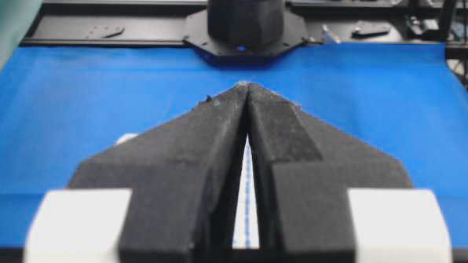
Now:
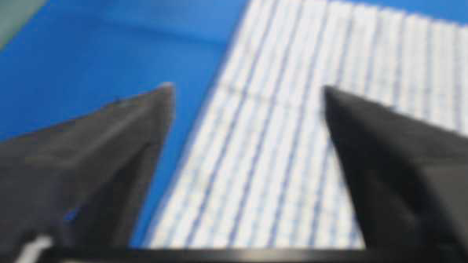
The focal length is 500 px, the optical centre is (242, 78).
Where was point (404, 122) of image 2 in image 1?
on the gripper
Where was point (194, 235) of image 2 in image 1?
out of view
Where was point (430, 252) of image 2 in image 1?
on the gripper
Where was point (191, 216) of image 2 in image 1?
out of view
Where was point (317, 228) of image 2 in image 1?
out of view
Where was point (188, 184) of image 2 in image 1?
out of view
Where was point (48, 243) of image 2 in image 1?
on the gripper
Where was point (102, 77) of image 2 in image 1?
out of view
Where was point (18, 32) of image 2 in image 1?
out of view
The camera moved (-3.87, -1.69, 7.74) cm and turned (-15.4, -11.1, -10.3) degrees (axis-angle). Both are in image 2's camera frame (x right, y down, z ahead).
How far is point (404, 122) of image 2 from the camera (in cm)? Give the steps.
Same point in image 1: it moves with the camera, so can't triangulate
Depth: about 11.9 cm
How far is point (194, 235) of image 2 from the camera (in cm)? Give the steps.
Same point in image 1: out of view, so can't triangulate
Depth: about 35.0 cm
